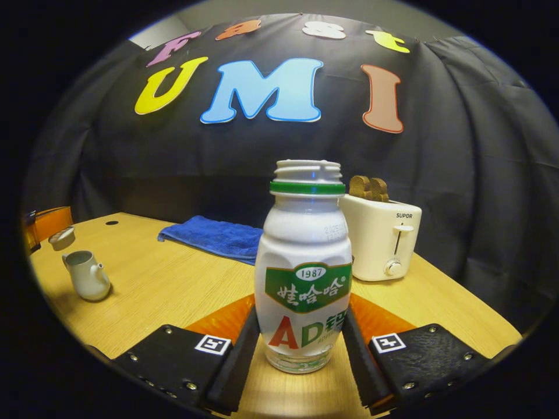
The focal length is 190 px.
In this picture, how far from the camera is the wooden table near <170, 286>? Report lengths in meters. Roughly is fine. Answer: about 0.24 meters
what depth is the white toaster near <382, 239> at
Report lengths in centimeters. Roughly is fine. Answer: about 26 centimeters
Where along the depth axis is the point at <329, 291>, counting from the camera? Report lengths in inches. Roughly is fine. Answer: about 3 inches
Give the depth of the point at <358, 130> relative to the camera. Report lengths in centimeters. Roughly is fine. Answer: about 45 centimeters
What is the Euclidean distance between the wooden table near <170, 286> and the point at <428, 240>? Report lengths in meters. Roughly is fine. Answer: about 0.69 meters
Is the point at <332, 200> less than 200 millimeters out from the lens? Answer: yes
